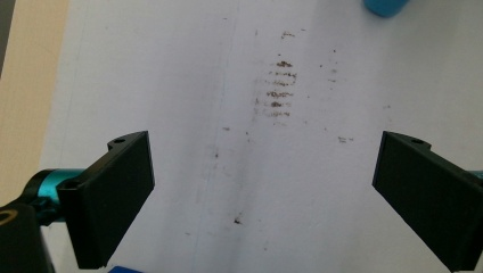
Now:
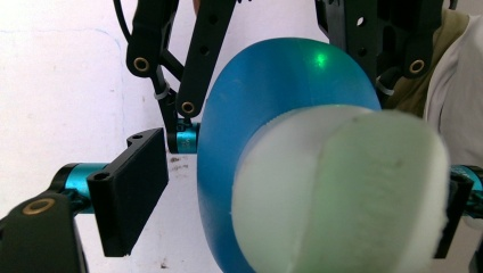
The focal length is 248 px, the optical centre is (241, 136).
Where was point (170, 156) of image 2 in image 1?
[272, 100]
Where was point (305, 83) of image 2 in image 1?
out of view
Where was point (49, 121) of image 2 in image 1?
[152, 38]
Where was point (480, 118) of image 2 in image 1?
out of view
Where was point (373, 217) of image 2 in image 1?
out of view
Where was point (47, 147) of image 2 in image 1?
[144, 65]
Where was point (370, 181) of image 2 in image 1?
out of view
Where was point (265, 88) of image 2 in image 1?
out of view
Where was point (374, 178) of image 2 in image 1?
out of view
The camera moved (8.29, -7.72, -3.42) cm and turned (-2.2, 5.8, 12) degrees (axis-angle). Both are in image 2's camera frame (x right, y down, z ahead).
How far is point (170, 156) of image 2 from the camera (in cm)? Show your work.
Match in image 1: (272, 100)
Lens distortion: small
Corrected for the turn = (272, 100) rotated by (2.2, -5.8, -12) degrees = (238, 87)
Shift in y = 87 - 156 = -69 px
Pixels from centre = 87 - 136 = -49 px
Depth = (focal length · move down - pixels from centre · move ahead) / shift = (248 · (-7.72) - (-49) · (-3.42)) / (-69) = (-1914.56 - 167.58) / (-69) = -2082.14 / (-69) = 30.2 cm
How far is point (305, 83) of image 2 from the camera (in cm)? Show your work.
Match in image 1: out of view, so can't triangulate
Depth by eye ≈ 6.7 cm
